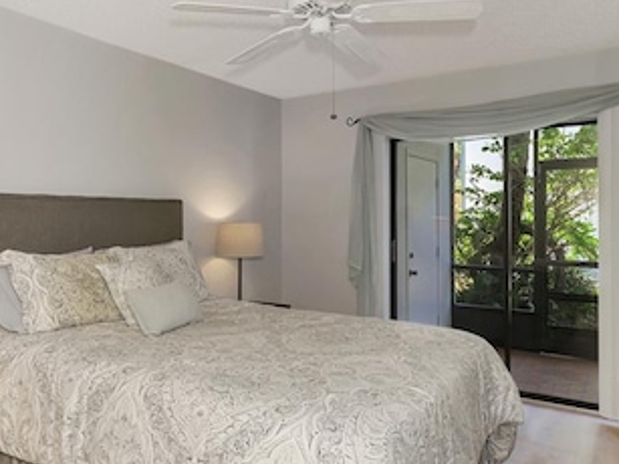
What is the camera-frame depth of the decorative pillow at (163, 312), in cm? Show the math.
Opposite edges: (132, 317), (196, 295)
True size across the view ~ 32.7 cm
Apparent size = sqrt((196 - 132)**2 + (317 - 295)**2) = 68 px
Focal length ~ 590 px
Depth = focal length * true size / apparent size = 590 * 32.7 / 68 = 283.7 cm
